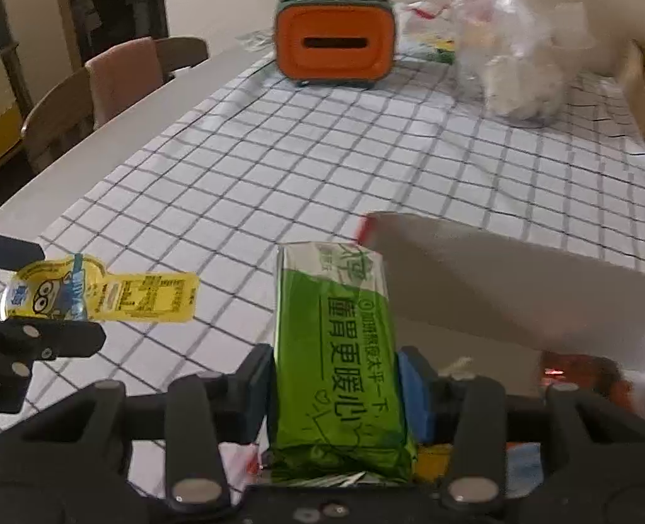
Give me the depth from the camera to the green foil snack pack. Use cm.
13.1 cm or so.
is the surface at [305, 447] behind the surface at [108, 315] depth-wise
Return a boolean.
false
